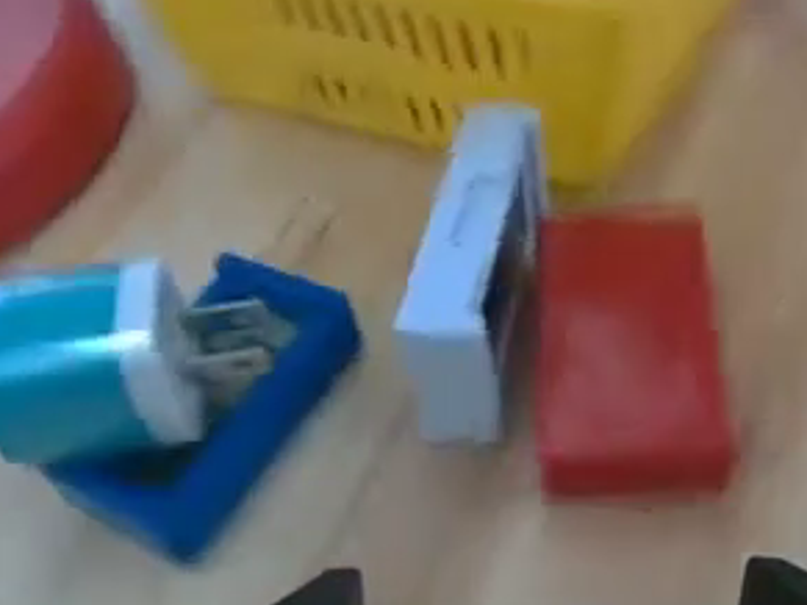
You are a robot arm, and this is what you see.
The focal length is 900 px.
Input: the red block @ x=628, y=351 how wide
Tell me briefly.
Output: 1.3 inches, roughly.
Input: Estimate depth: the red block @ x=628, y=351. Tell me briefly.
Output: Close to 6.8 inches.
